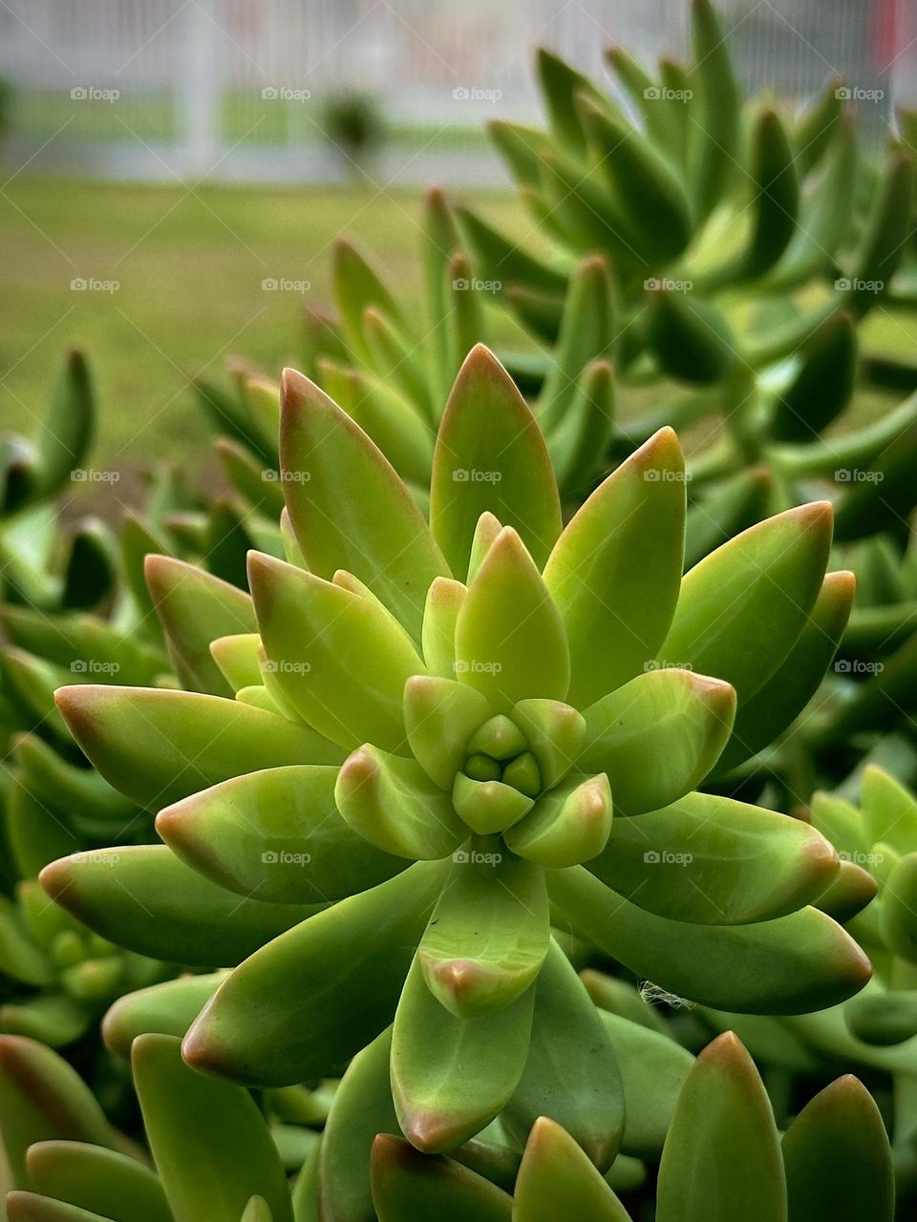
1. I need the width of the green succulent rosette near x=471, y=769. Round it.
10 centimeters.
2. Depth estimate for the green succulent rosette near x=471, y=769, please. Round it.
23 centimeters.
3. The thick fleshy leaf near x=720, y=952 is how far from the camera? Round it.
23 centimeters.
